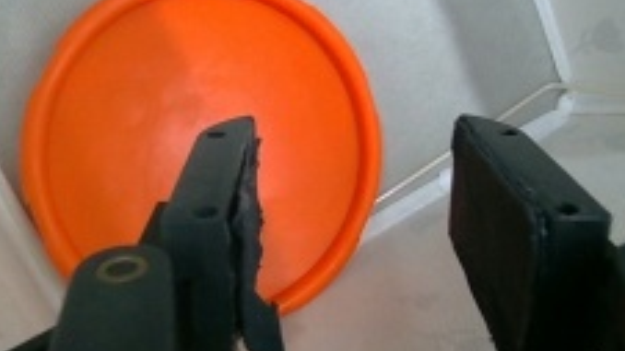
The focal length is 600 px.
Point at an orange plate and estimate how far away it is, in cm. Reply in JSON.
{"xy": [197, 48], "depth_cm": 24.2}
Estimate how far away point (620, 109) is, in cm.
28.9
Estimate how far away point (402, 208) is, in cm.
29.0
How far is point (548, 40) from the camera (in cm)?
31.4
